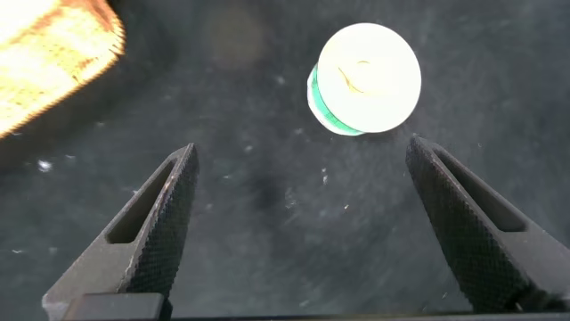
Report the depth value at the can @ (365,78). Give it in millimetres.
173 millimetres.
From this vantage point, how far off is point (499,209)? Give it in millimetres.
81 millimetres.
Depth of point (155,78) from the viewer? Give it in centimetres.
18.9 centimetres.
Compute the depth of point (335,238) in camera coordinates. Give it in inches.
7.8 inches.
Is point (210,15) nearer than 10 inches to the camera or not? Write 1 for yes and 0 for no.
1
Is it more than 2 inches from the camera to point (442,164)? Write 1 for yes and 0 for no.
1
